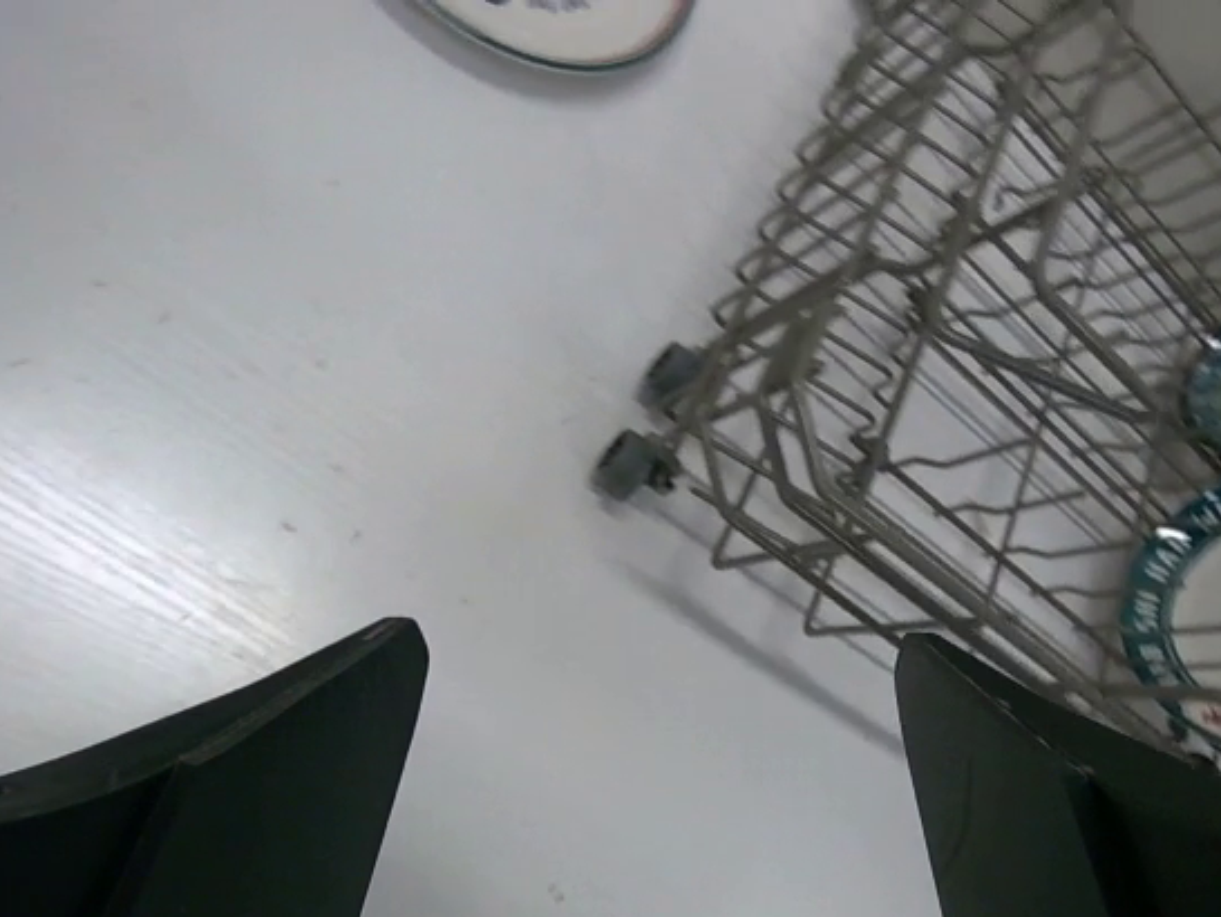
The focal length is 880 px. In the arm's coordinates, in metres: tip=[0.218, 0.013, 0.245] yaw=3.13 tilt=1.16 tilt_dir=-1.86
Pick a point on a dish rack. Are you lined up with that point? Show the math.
Dish rack: pixel (922, 419)
Where the gripper would land if lowered straight down: (359, 684)
Error right in the picture ≈ 0.305 m
Error up in the picture ≈ 0.166 m
Picture right, in the arm's axes = (cos(yaw), sin(yaw)) = (cos(3.13), sin(3.13)) = (-1.000, 0.012)
Picture up, in the arm's axes = (-sin(yaw), cos(yaw)) = (-0.012, -1.000)
Move = error right * picture right + error up * picture up = 0.305 * (-1.000, 0.012) + 0.166 * (-0.012, -1.000) = (-0.307, -0.162) m
Goal = tip + move = (0.218, 0.013) + (-0.307, -0.162) = (-0.089, -0.149) m
Distance to move = sqrt((-0.307)^2 + (-0.162)^2) = 0.347 m
Lined up (within 0.02 m)? 0.347 >= 0.02, so no
